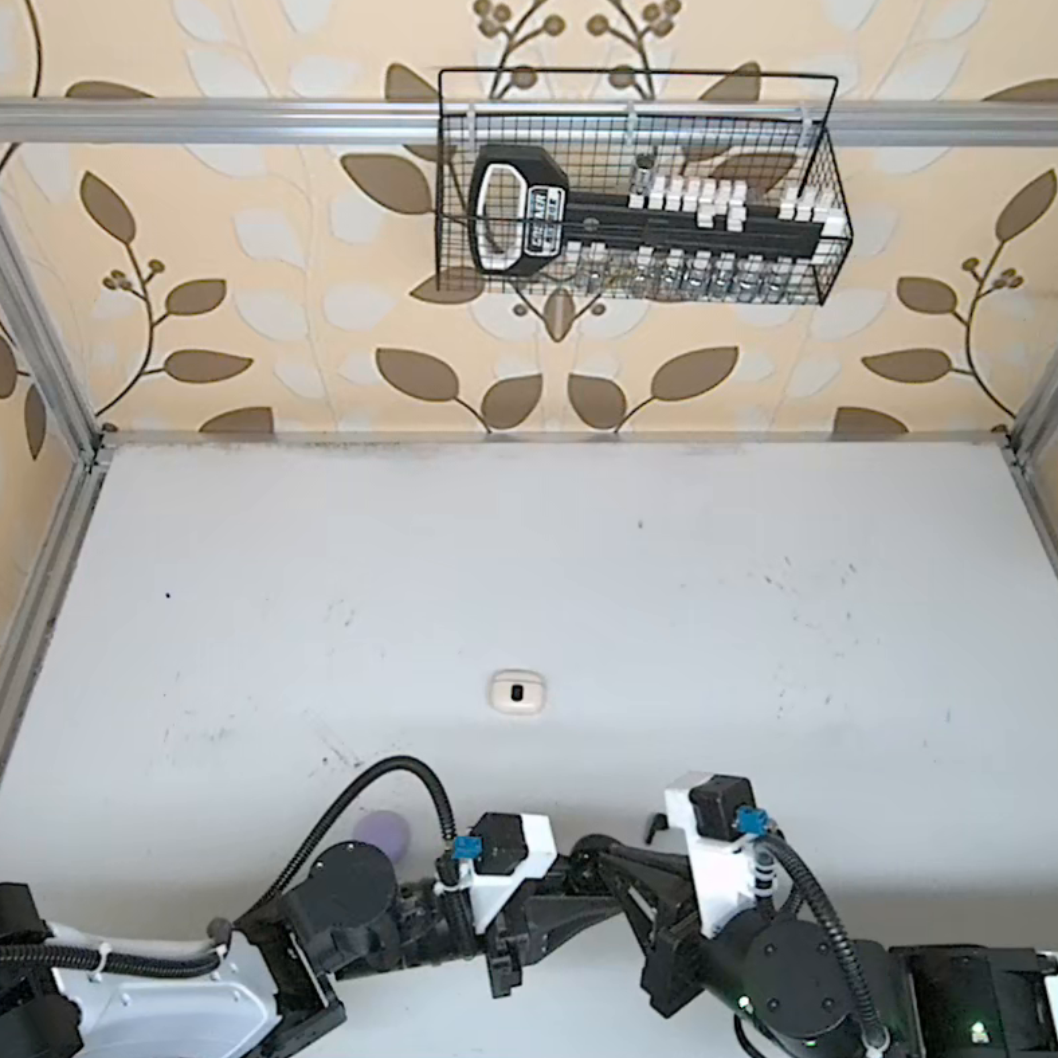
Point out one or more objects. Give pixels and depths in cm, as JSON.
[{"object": "black tool with white parts", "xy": [524, 220], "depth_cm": 85.7}]
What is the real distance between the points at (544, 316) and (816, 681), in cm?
50.0
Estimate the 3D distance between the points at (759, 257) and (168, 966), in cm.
71.8
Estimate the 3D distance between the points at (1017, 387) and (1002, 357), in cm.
6.2
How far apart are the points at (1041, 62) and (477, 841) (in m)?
0.85
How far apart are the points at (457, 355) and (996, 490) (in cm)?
66.6
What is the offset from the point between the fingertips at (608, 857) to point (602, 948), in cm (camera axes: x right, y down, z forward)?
-0.3, 6.8, 1.1
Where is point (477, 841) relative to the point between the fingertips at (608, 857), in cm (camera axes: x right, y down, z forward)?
-9.0, -3.2, -6.9
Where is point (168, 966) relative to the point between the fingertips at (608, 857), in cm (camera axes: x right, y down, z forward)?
-26.2, 1.8, -13.5
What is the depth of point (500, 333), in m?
1.14
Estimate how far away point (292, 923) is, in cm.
60.4
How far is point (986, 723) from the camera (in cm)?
98.0
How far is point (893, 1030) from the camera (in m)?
0.49
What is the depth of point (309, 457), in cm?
121.7
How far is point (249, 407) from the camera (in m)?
1.23
